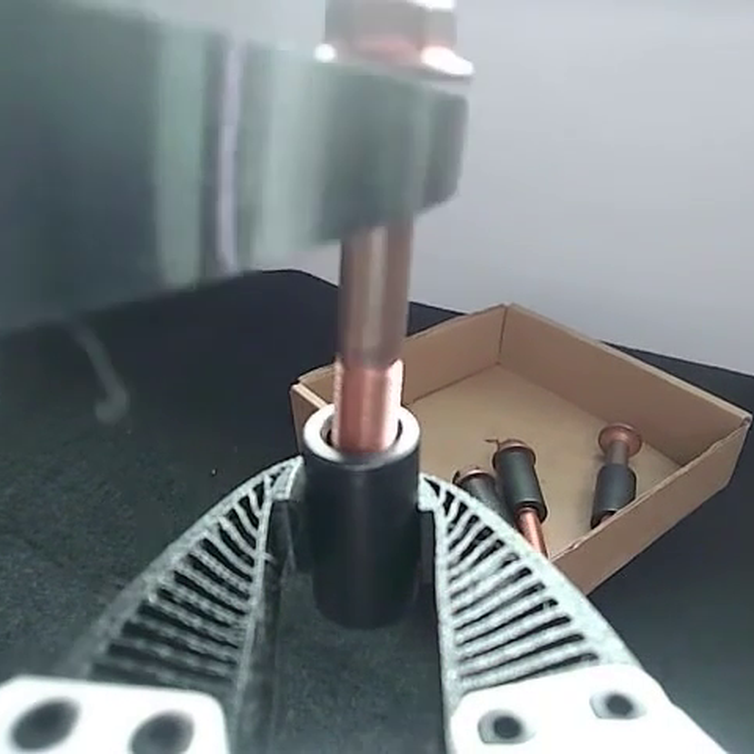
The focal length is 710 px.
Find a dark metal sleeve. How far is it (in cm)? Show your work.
Location: (362, 501)
Edge pixels: (305, 517), (418, 517)
Apparent size = 418 - 305 = 113 px
Real size ≈ 1.9 cm
Depth = focal length · real size / apparent size = 710 · 1.9 / 113 = 11.9 cm
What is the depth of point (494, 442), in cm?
37.8
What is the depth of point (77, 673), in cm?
8.1
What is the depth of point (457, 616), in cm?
9.4
